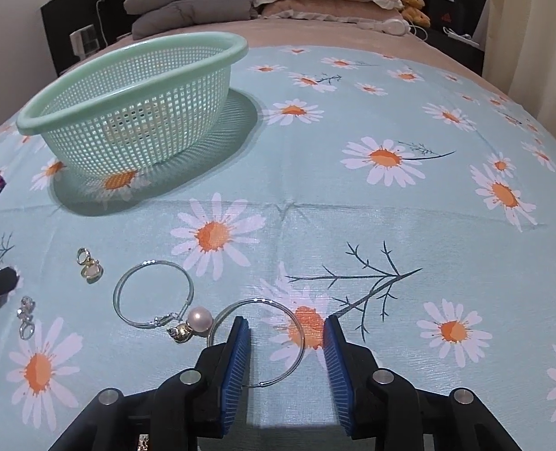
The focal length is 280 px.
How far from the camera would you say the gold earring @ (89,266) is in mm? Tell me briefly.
139 mm, roughly.

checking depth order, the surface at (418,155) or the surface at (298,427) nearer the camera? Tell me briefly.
It's the surface at (298,427).

